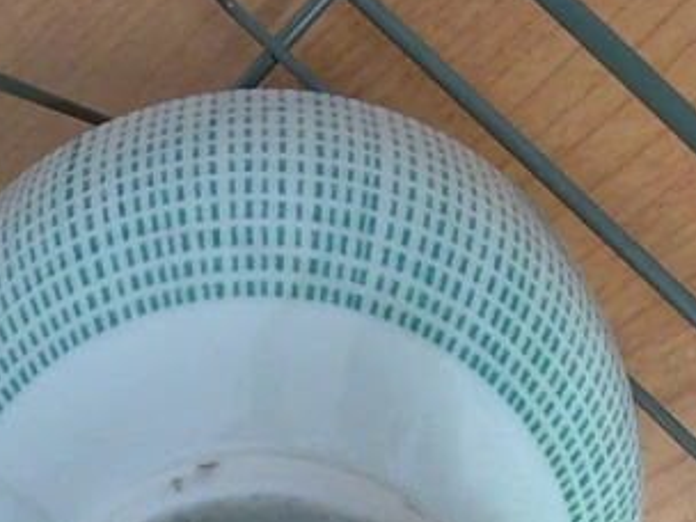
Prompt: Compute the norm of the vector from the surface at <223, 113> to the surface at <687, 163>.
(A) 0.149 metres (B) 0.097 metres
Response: (B) 0.097 metres

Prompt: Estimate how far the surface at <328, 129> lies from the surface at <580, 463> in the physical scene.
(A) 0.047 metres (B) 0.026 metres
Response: (A) 0.047 metres

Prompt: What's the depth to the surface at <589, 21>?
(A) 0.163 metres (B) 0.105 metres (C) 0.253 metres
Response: (A) 0.163 metres

